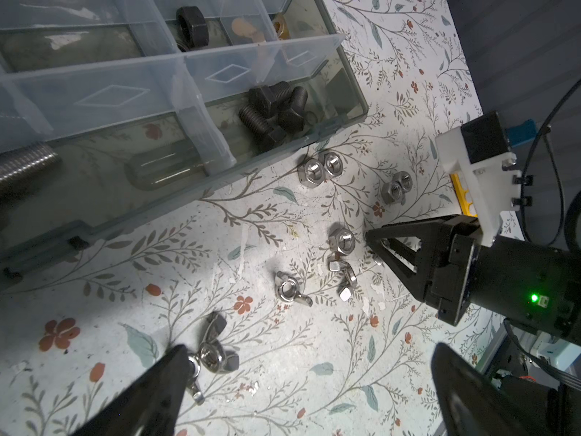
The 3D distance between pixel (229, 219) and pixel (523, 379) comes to 42.8 cm.
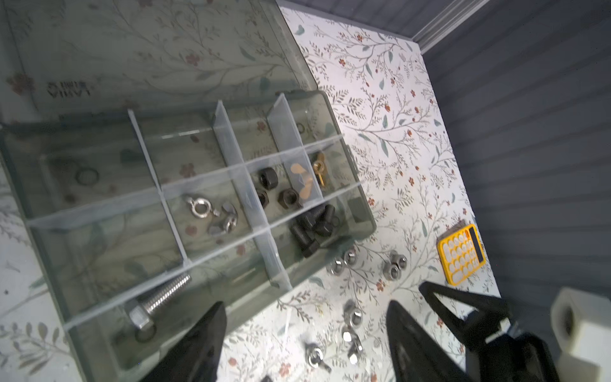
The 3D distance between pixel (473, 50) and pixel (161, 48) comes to 65.6 cm.
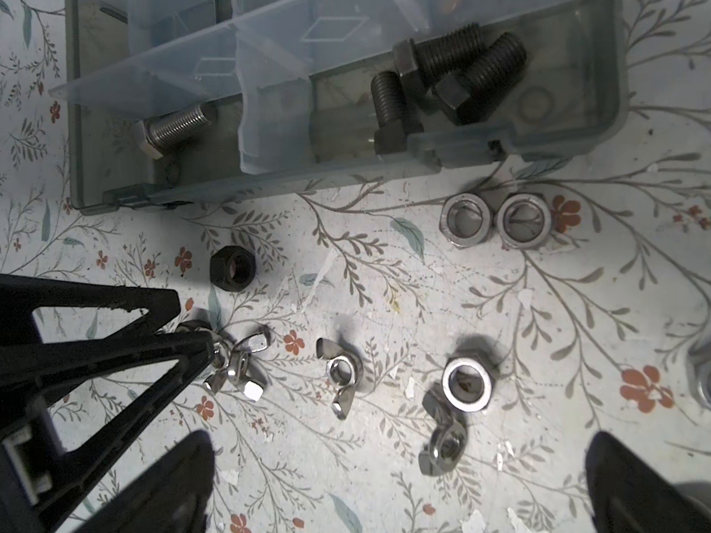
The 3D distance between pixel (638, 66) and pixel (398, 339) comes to 16.1 cm.
